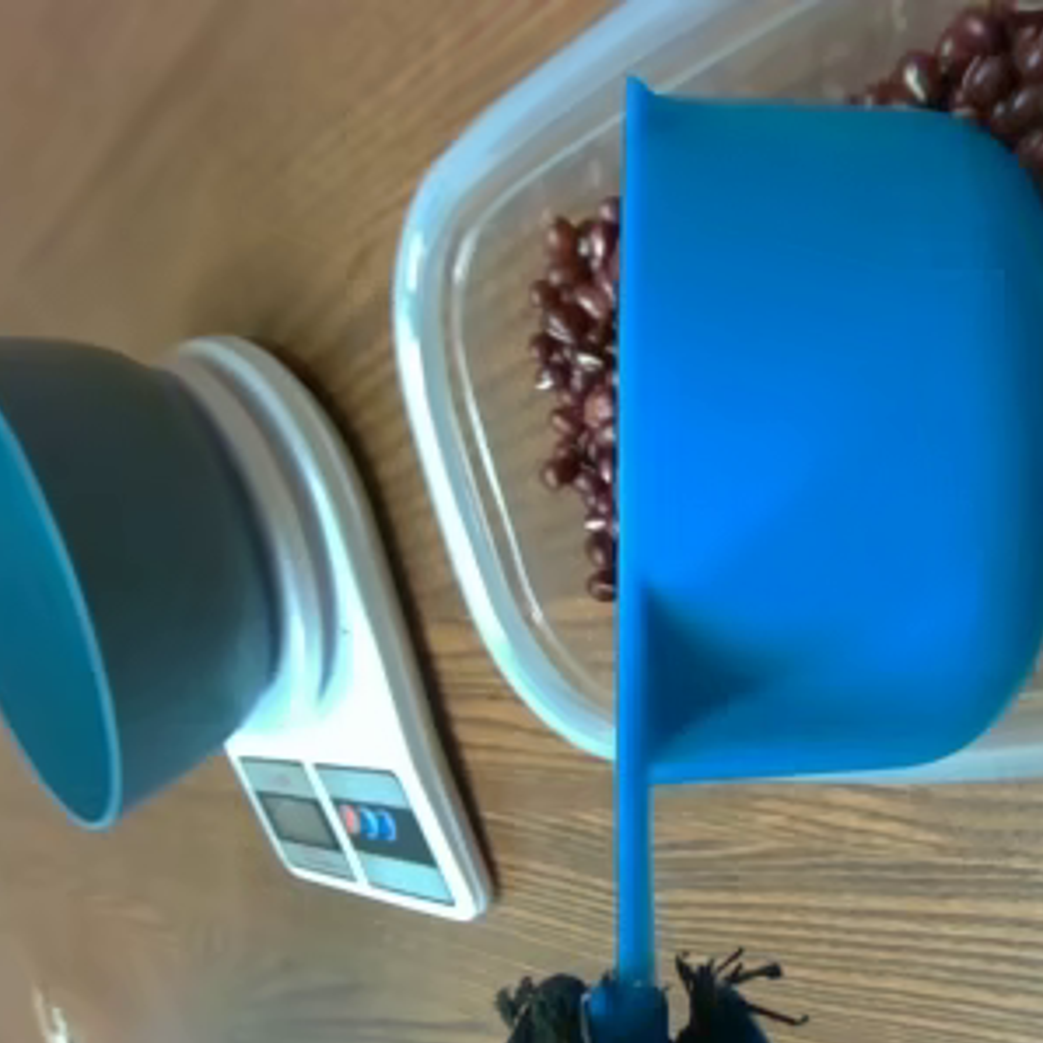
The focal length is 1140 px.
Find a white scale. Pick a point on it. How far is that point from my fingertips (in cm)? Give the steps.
Where the fingertips would meet: pixel (670, 1041), depth ≈ 9.5 cm
White scale: pixel (337, 747), depth ≈ 41.5 cm
Forward = object depth - fingertip depth = 41.5 - 9.5 = 32.0 cm
Right of the fingertips ≈ -12.2 cm
Down from the fingertips ≈ 1.0 cm
Total distance = √(forward² + right² + down²) = √(32.0² + (-12.2)² + 1.0²) = 34.3 cm
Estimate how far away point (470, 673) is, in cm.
37.8
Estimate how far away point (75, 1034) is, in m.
1.05
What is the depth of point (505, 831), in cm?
39.0
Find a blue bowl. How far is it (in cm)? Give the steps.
Pixel: (89, 523)
Opposite edges: (11, 342), (189, 769)
Size in the image = √((189 - 11)² + (769 - 342)²) = 463 px
Real size ≈ 13.7 cm
Depth = focal length × real size / size in the image = 1140 × 13.7 / 463 = 33.7 cm
